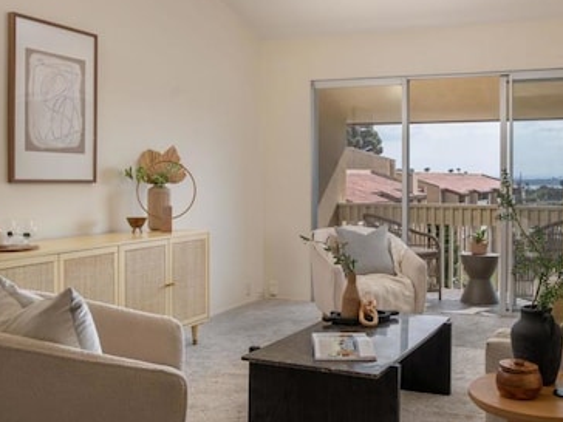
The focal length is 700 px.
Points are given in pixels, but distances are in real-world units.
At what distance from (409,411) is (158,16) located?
348 cm

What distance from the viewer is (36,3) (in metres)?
4.29

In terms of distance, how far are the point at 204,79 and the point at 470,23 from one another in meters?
2.29

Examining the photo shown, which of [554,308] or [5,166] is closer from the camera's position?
[554,308]

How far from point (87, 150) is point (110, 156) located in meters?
0.25

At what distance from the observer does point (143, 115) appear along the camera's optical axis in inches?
205

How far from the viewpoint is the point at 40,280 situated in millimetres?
3612

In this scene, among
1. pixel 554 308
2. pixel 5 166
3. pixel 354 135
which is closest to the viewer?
pixel 554 308

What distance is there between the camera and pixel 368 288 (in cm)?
477

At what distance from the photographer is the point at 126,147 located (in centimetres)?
506

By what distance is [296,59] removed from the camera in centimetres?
668

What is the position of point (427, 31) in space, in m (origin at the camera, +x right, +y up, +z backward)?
(1.28, 1.57, -6.11)

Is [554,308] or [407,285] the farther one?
[407,285]

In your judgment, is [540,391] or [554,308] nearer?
[540,391]

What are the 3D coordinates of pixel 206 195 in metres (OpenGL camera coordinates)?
(-0.61, 0.13, -5.93)

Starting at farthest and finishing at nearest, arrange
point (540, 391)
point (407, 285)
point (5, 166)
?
point (407, 285)
point (5, 166)
point (540, 391)

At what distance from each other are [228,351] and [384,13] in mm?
3152

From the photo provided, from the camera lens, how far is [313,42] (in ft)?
21.6

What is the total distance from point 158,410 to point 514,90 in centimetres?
476

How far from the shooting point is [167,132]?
547cm

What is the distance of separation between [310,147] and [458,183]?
143 cm

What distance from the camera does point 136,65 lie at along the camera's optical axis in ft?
16.9

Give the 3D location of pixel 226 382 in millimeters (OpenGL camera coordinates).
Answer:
(-303, -959, -3945)
